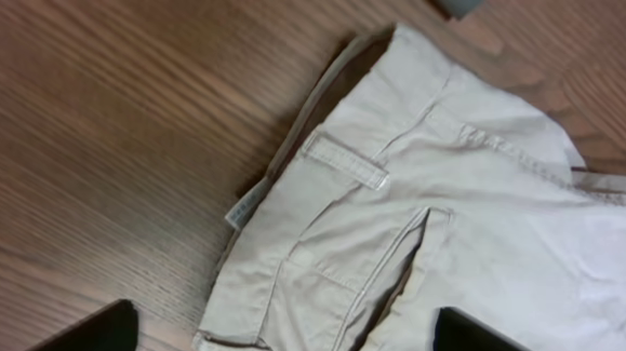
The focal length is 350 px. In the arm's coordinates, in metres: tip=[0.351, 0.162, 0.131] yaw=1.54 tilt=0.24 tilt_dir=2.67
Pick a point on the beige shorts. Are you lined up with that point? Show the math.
Beige shorts: at (429, 193)
Going straight down, the gripper lands at: (266, 204)
Offset right in the picture ≈ 0.102 m
Offset up in the picture ≈ 0.006 m
Picture right, in the arm's axes = (cos(yaw), sin(yaw)) = (cos(1.54), sin(1.54)) = (0.031, 1.000)
Picture up, in the arm's axes = (-sin(yaw), cos(yaw)) = (-1.000, 0.031)
Move = offset right × picture right + offset up × picture up = 0.102 × (0.031, 1.000) + 0.006 × (-1.000, 0.031) = (-0.003, 0.102) m
Goal = tip + move = (0.351, 0.162) + (-0.003, 0.102) = (0.348, 0.264) m
Length of the move = √((-0.003)² + 0.102²) = 0.102 m
Lined up (within 0.02 m)? 0.102 ≥ 0.02, so no
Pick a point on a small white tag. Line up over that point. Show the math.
Small white tag: at (241, 211)
Going straight down, the gripper lands at: (266, 204)
Offset right in the picture ≈ -0.016 m
Offset up in the picture ≈ -0.007 m
Picture right, in the arm's axes = (cos(yaw), sin(yaw)) = (cos(1.54), sin(1.54)) = (0.031, 1.000)
Picture up, in the arm's axes = (-sin(yaw), cos(yaw)) = (-1.000, 0.031)
Move = offset right × picture right + offset up × picture up = -0.016 × (0.031, 1.000) + (-0.007) × (-1.000, 0.031) = (0.007, -0.016) m
Goal = tip + move = (0.351, 0.162) + (0.007, -0.016) = (0.358, 0.146) m
Length of the move = √(0.007² + (-0.016)²) = 0.017 m
Lined up to begin with (within 0.02 m)? 0.017 < 0.02, so yes
